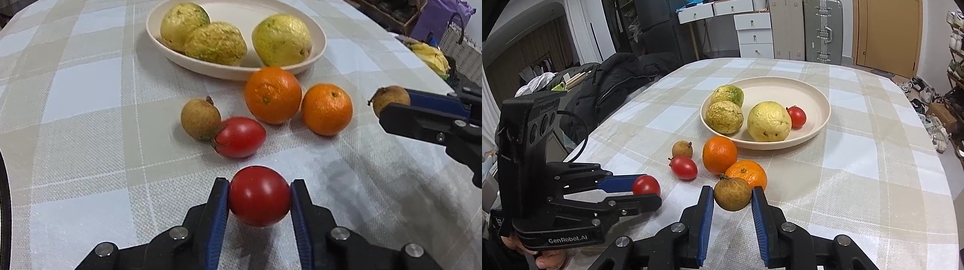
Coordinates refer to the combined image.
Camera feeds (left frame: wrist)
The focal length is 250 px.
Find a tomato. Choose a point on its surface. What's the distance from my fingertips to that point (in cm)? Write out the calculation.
Where the fingertips would meet: pixel (259, 185), depth ≈ 13.1 cm
Tomato: pixel (260, 202), depth ≈ 10.6 cm
Forward = object depth - fingertip depth = 10.6 - 13.1 = -2.5 cm
Right of the fingertips ≈ 0.1 cm
Down from the fingertips ≈ 0.1 cm
Total distance = √(forward² + right² + down²) = √((-2.5)² + 0.1² + 0.1²) = 2.5 cm
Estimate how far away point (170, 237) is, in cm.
7.3
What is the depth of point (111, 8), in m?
0.359
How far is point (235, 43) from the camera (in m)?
0.232
